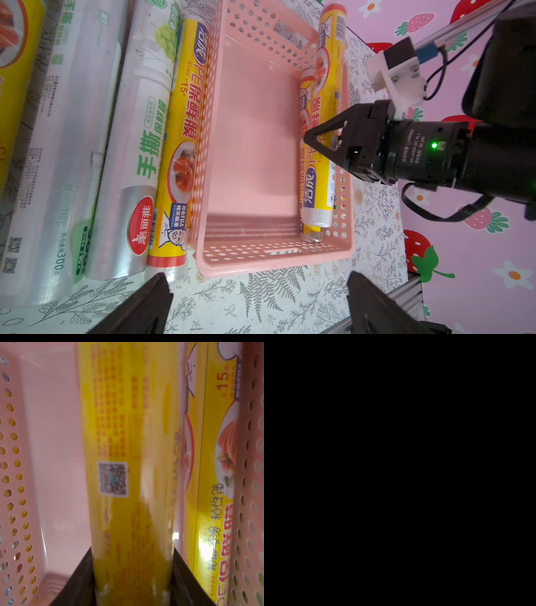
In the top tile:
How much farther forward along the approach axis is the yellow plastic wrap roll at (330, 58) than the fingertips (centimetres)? The yellow plastic wrap roll at (330, 58): 25.8 centimetres.
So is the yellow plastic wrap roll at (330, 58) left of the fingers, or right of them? Going by the photo, right.
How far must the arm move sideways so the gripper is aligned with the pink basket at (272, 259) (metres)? Looks like 0.012 metres to the right.
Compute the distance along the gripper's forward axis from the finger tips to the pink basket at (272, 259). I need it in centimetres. About 8.5 centimetres along the axis.
